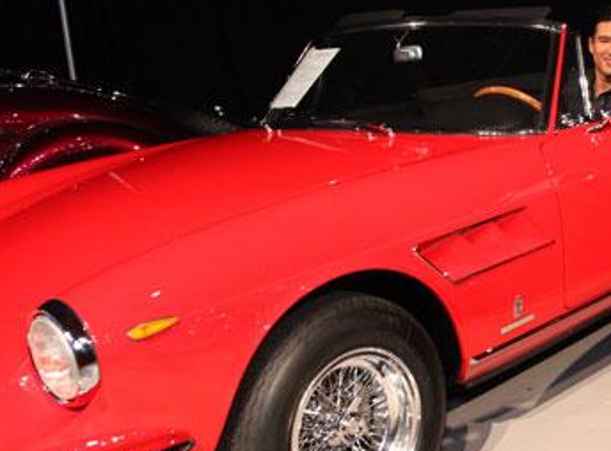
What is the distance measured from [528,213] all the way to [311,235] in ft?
2.34

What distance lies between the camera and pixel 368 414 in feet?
8.07

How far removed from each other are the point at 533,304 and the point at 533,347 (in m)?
0.17

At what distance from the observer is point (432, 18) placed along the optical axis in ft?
10.7

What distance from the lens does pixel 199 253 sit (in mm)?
2192

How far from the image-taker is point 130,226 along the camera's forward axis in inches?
96.6

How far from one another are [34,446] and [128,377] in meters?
0.23

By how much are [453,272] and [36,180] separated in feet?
4.88

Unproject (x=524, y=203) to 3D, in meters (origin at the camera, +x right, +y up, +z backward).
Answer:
(0.62, 0.06, -2.67)

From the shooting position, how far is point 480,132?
287 cm

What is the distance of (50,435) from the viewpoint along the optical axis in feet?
6.55

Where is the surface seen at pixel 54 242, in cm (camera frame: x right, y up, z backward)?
(-64, -4, -250)

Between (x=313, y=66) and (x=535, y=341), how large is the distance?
1.26 m

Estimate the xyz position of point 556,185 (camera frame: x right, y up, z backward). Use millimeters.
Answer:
(727, 116, -2745)

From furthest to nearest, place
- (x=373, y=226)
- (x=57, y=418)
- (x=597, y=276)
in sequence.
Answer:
(x=597, y=276)
(x=373, y=226)
(x=57, y=418)

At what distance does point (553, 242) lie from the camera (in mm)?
2726

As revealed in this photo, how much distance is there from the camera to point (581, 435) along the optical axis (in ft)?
9.31

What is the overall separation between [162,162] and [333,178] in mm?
722

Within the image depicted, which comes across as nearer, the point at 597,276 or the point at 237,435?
the point at 237,435

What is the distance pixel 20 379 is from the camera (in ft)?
6.76

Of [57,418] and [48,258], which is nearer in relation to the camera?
[57,418]

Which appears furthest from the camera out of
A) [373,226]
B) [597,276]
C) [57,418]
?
[597,276]

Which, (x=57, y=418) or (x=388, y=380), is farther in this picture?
(x=388, y=380)
